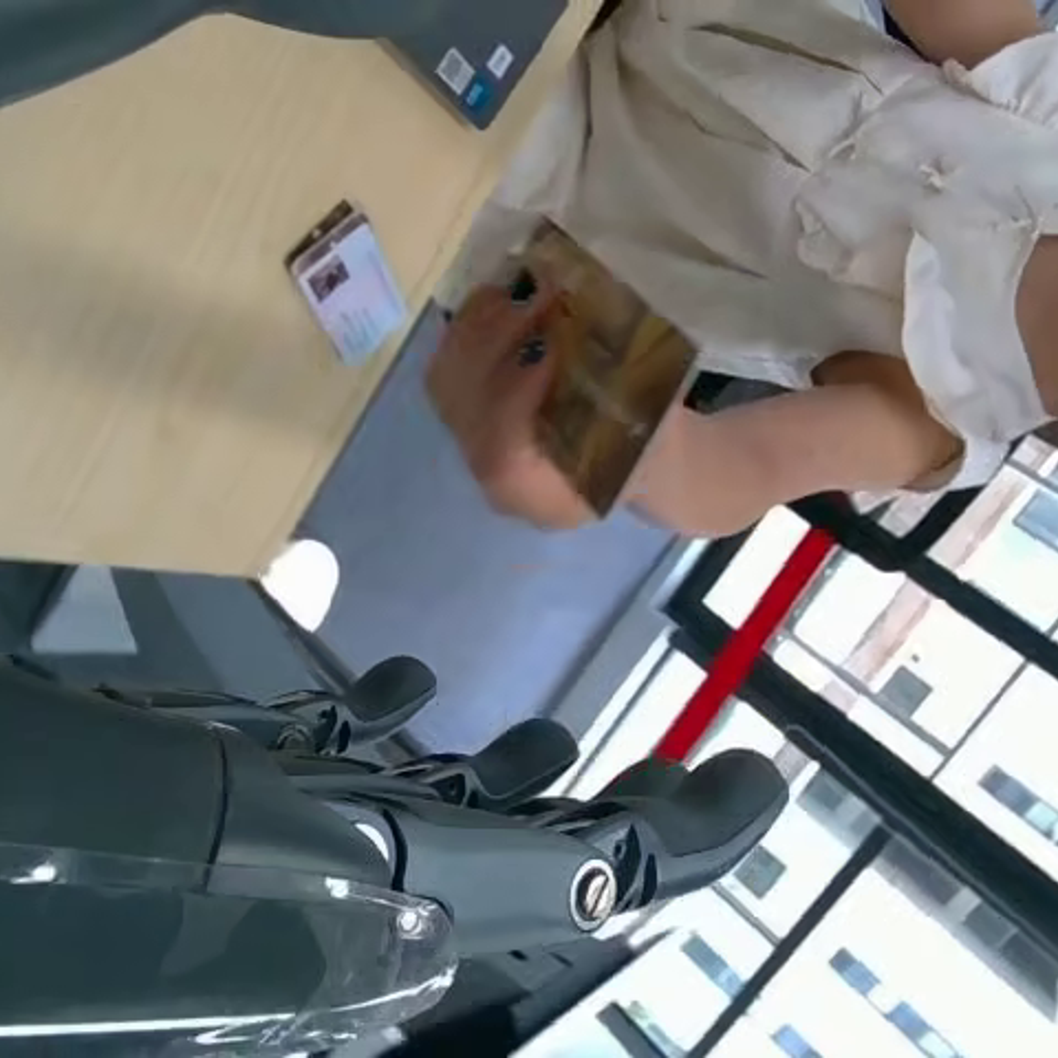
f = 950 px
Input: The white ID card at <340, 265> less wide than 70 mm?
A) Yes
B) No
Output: A) Yes
